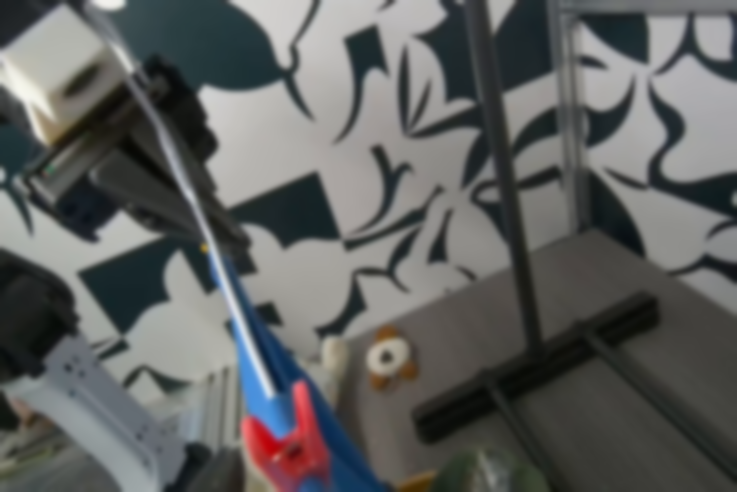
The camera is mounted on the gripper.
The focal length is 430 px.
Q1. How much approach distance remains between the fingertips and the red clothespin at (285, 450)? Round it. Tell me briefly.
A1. 0.03m or so.

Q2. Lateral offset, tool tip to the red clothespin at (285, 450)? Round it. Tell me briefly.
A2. About 0.03m to the left, I think.

